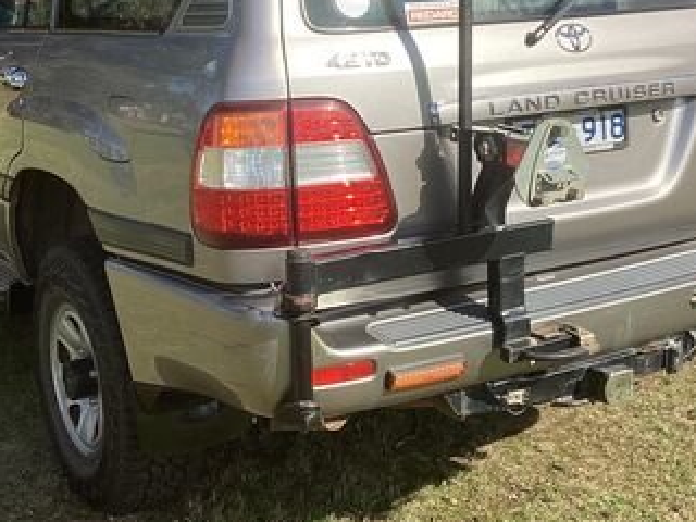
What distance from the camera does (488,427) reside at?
4.25m

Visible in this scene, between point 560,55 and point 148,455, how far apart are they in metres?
1.60

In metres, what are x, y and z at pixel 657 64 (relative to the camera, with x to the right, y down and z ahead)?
(0.86, -0.55, 3.32)

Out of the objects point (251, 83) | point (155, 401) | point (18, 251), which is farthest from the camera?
point (18, 251)

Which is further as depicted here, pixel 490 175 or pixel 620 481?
pixel 620 481

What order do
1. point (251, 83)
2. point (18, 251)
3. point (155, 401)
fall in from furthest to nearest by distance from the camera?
point (18, 251) → point (155, 401) → point (251, 83)

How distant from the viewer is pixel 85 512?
12.3ft

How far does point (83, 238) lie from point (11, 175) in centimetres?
47

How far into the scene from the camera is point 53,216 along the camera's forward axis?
3.95 m

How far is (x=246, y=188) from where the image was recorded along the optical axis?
9.32 ft

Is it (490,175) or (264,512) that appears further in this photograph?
(264,512)

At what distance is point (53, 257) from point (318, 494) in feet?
3.60

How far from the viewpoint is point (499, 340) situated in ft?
9.81

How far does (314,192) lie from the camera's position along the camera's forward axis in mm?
2874

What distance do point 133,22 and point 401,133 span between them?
0.88 meters

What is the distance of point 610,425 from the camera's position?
4.23 m

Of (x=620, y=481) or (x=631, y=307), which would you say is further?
(x=620, y=481)

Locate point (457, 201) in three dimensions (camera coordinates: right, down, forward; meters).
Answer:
(0.28, -0.15, 3.05)

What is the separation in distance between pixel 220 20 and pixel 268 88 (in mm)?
248

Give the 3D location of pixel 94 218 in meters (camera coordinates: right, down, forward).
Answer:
(-0.71, -0.12, 3.37)

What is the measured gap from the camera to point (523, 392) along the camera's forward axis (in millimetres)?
3166

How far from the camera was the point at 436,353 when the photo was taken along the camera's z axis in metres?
2.91

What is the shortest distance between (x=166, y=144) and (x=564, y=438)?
6.17 ft
